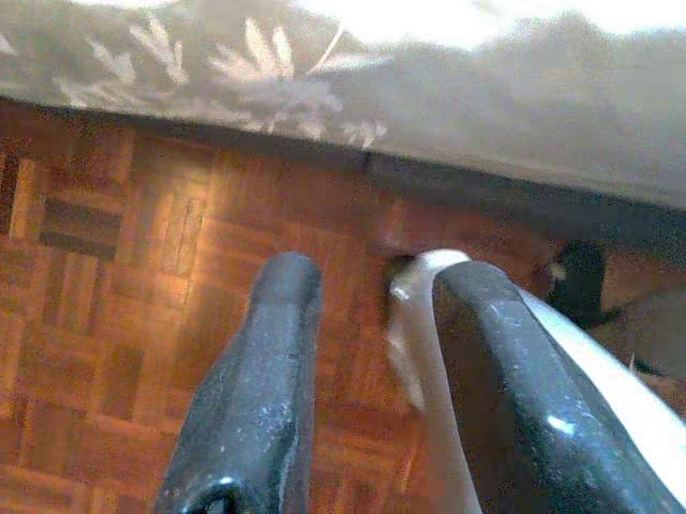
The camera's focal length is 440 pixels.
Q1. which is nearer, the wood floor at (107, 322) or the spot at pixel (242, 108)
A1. spot at pixel (242, 108)

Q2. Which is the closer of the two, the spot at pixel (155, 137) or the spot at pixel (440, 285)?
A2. spot at pixel (440, 285)

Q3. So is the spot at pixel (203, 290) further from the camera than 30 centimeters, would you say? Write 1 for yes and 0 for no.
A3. 1

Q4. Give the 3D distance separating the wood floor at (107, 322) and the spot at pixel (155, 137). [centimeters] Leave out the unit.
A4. 30.9

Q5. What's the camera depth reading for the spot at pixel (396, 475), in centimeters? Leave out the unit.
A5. 70.4

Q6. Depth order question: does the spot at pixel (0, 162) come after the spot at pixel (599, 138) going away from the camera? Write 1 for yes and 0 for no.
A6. 1

